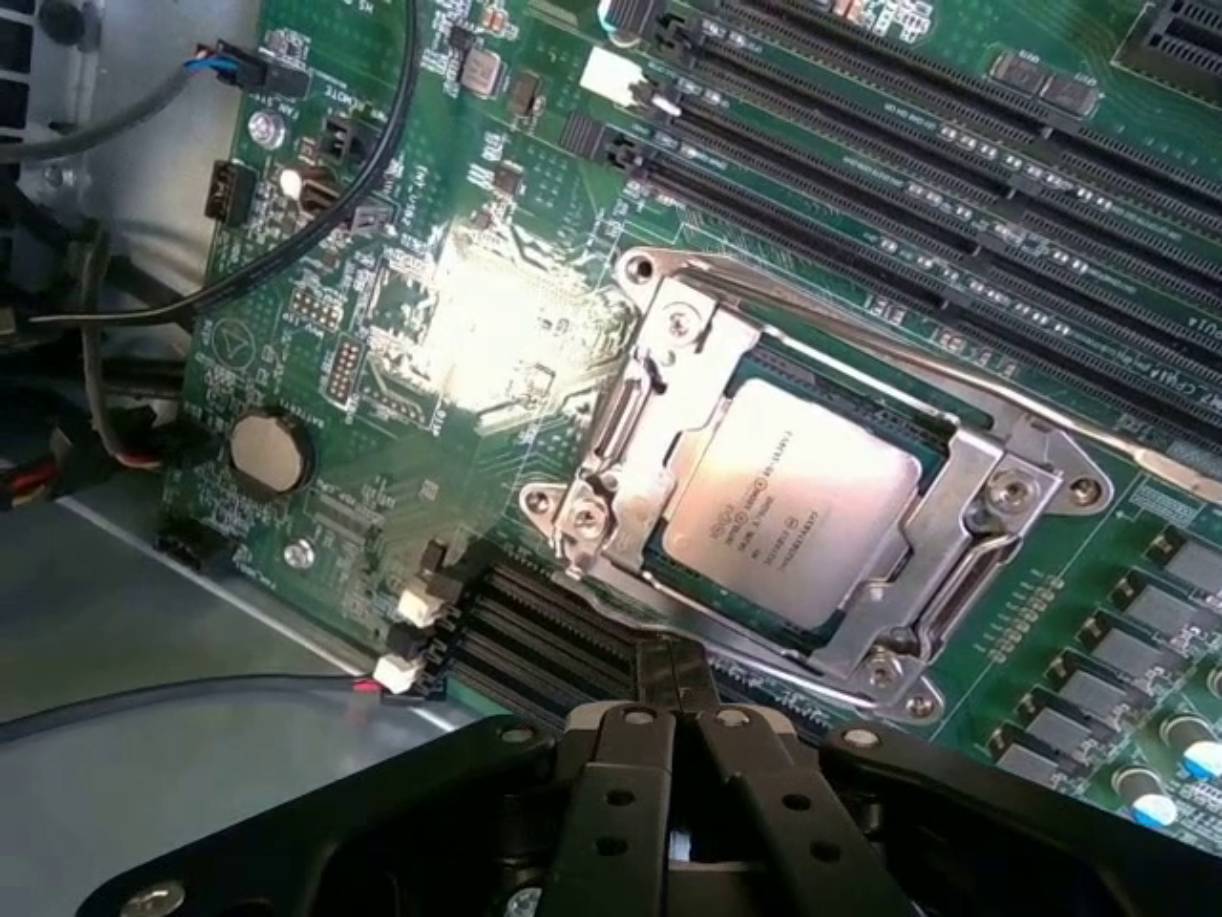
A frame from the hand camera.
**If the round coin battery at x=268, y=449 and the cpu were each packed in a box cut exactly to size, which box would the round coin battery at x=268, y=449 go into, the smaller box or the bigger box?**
The smaller box.

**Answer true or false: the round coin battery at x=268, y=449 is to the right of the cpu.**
False.

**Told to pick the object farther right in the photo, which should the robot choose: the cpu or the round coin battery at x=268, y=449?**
The cpu.

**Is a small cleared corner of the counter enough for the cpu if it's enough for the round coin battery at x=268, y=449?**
No.

